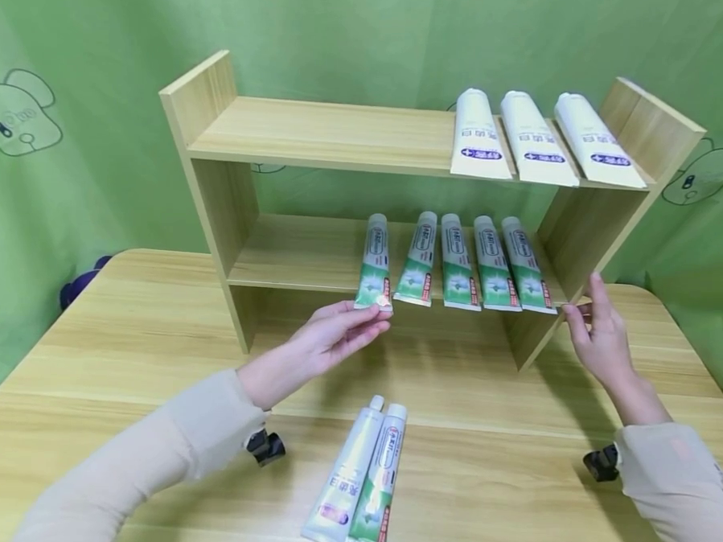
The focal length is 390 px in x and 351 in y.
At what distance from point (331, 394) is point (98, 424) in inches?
11.06

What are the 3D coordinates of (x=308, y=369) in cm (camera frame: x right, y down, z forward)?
(-4.9, 10.2, 36.2)

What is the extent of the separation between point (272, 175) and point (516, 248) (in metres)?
0.372

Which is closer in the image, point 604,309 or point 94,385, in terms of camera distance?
point 604,309

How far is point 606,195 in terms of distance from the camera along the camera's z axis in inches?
15.20

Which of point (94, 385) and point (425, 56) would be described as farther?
point (94, 385)

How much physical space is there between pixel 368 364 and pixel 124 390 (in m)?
0.329

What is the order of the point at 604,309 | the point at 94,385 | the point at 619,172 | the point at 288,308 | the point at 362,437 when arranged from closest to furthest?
the point at 619,172
the point at 604,309
the point at 362,437
the point at 94,385
the point at 288,308

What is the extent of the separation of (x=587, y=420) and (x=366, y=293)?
14.37 inches

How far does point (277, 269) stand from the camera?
0.479 metres

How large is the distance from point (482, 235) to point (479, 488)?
0.334 metres

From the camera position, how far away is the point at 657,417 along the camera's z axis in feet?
1.257

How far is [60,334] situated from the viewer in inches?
22.83

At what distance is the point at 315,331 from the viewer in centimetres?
37.6

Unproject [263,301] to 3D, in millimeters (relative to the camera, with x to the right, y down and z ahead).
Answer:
(-163, 57, 646)

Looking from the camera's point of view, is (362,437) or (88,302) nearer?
(362,437)

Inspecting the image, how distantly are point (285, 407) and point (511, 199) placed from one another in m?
0.479

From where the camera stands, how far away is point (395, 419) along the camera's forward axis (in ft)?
1.603

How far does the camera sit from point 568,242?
18.35 inches

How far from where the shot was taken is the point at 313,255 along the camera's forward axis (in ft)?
1.635

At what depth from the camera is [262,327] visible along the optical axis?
0.621 metres

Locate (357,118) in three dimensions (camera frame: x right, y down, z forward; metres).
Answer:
(-0.005, -0.188, 0.429)

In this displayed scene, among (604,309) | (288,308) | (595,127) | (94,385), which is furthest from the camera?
(288,308)
